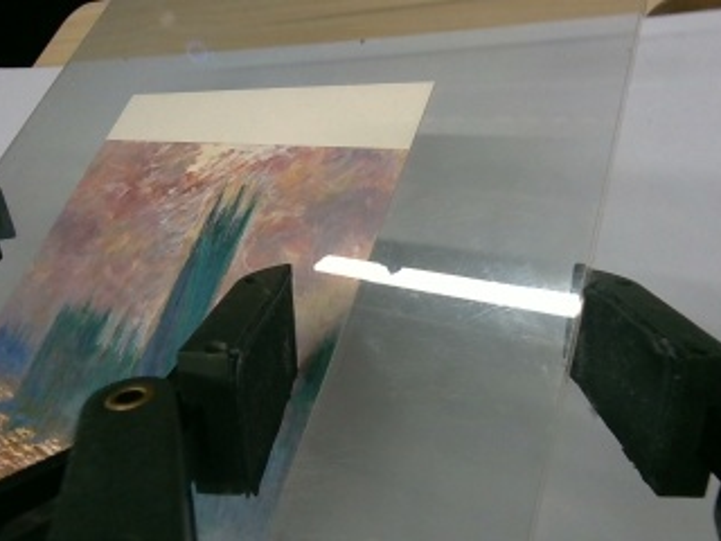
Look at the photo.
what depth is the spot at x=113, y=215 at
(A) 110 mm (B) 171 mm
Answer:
(B)
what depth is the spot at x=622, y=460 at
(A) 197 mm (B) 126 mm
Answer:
(B)
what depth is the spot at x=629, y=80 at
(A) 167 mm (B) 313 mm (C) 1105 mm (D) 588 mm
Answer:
(A)
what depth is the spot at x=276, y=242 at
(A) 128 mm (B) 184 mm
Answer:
(A)
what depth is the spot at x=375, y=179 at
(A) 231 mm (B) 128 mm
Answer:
(B)
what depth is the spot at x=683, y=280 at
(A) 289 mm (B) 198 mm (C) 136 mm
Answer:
(C)
